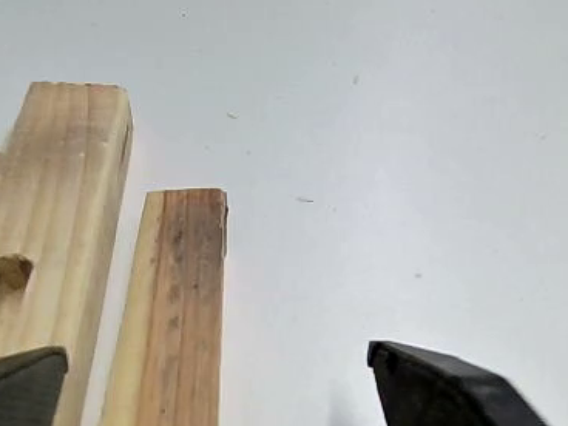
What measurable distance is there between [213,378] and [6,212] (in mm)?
83

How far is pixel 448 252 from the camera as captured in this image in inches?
6.04

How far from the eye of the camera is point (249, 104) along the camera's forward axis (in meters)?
0.214

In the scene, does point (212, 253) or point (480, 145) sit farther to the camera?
point (480, 145)

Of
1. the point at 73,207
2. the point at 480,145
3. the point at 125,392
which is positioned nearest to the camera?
the point at 125,392

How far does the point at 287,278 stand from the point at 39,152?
0.093 m

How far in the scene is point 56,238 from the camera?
0.127 metres

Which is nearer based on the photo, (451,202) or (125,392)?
(125,392)

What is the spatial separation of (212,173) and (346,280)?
0.068 meters

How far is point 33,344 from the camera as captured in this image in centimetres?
10.4

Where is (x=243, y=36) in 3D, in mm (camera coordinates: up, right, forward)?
(89, -22, 261)

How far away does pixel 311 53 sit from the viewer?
0.247m

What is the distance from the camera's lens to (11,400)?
0.224 ft

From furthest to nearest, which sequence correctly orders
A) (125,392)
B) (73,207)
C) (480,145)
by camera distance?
(480,145)
(73,207)
(125,392)

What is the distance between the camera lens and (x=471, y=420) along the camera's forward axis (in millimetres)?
64

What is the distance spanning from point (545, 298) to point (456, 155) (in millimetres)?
67

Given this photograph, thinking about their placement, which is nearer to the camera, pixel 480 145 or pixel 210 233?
pixel 210 233

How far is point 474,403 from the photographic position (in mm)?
65

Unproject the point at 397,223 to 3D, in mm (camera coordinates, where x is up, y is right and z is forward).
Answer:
(-4, 37, 163)

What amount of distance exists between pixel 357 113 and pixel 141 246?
115 mm

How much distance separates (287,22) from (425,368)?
0.230 metres

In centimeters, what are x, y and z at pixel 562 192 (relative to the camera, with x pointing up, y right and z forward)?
(0.6, 9.5, 17.6)

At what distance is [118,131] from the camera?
0.168 metres
